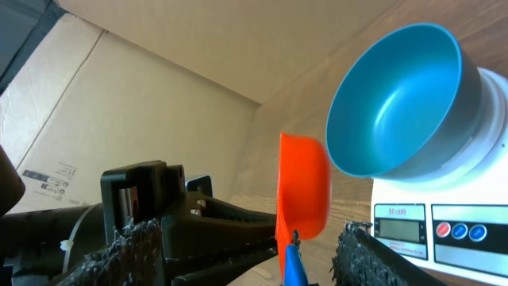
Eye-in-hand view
[request] Which vertical edge of the frame is not the closest one to the white scale at column 440, row 210, right or left?
Options: left | right
[reply] left
[request] Someone sharing the camera's viewpoint is told to glance toward the white scale at column 440, row 210. With 12 o'clock straight ahead, should they glance nearer 3 o'clock or 9 o'clock?
Options: 9 o'clock | 3 o'clock
[reply] 3 o'clock
